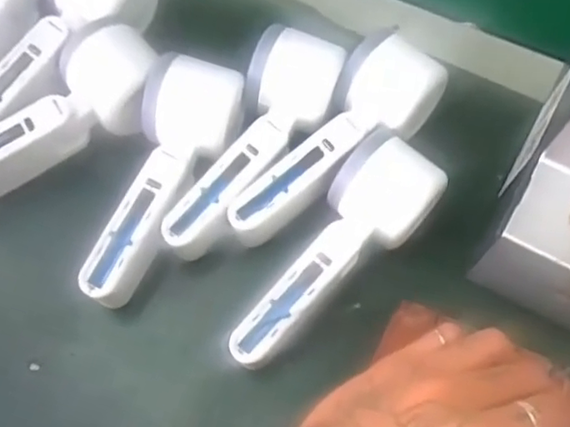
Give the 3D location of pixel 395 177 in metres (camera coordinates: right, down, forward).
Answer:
(0.064, -0.019, 0.363)

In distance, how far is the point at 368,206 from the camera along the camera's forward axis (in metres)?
0.369

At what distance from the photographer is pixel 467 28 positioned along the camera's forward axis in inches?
18.47

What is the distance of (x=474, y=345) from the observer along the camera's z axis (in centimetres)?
30.4

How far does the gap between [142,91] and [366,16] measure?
18.3 centimetres

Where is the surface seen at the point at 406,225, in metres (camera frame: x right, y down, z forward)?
(0.072, 0.008, 0.368)

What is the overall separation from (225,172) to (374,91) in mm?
107

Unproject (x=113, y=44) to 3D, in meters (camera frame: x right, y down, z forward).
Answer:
(-0.100, -0.096, 0.379)

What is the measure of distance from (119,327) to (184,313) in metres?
0.042

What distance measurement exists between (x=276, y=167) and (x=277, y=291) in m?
0.079

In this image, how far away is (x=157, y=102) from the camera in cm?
39.0

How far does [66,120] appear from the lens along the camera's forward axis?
396 mm

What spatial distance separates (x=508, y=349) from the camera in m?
0.301

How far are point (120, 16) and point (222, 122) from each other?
101 mm

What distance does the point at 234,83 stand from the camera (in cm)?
39.7

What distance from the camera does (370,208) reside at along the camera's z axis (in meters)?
0.369

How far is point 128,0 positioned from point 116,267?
0.594 ft

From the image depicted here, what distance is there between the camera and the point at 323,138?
15.26 inches

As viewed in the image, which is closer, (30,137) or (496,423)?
(496,423)
